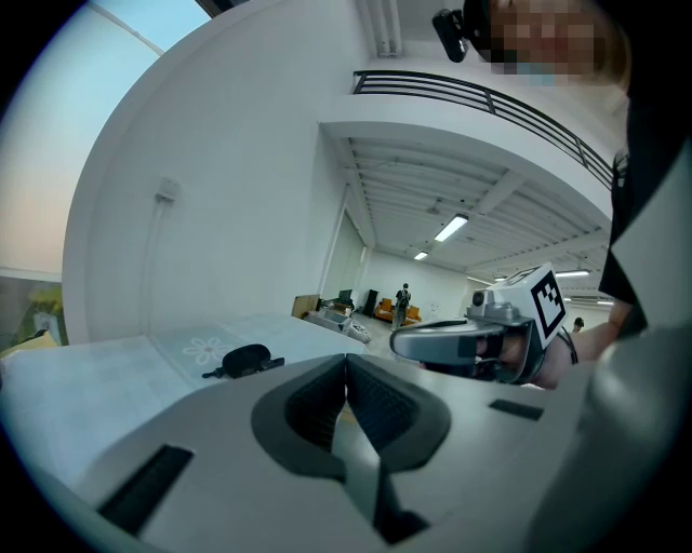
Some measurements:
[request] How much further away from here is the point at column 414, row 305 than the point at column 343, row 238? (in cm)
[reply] Around 138 centimetres deeper.
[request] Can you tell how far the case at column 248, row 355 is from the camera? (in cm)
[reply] 40 centimetres or so.
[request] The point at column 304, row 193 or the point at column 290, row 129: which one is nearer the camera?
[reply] The point at column 290, row 129 is nearer the lens.
